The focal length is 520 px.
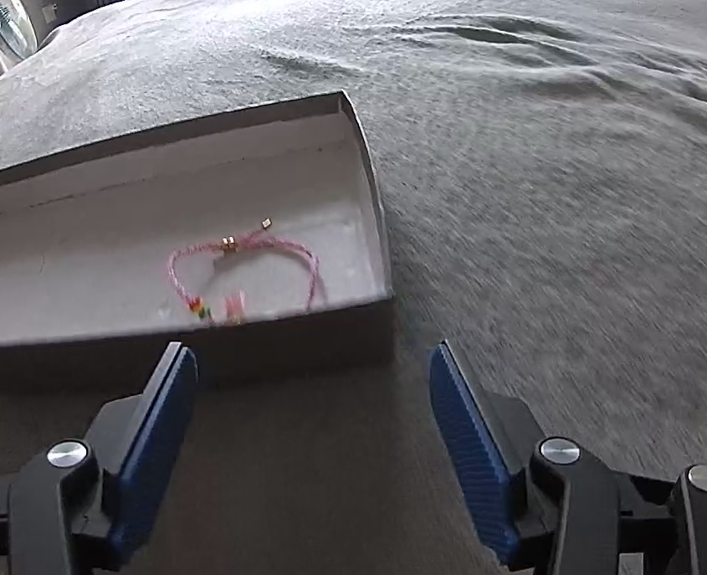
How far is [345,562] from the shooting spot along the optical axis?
14.3cm

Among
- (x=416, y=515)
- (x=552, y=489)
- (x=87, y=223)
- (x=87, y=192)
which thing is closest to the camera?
(x=552, y=489)

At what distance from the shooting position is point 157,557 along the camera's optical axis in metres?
0.15

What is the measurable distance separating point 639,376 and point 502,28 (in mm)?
418

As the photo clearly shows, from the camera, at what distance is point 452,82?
0.38 meters

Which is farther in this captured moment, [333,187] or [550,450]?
[333,187]

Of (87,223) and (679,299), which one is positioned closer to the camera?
(679,299)

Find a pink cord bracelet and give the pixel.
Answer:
(244, 279)

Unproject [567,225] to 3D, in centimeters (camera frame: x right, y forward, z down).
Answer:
(10.7, 23.9, -2.8)

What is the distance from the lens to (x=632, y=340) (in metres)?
0.19

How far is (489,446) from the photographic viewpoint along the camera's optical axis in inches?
3.35

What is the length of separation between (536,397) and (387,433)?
5.5 cm

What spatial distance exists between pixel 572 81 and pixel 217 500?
37.1cm

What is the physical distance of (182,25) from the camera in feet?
2.23

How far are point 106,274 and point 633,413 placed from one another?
263mm

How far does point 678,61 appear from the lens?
0.38 meters

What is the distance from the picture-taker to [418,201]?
26.9 cm

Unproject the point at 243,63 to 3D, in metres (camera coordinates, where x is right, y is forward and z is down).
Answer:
(-0.114, 0.497, -0.235)
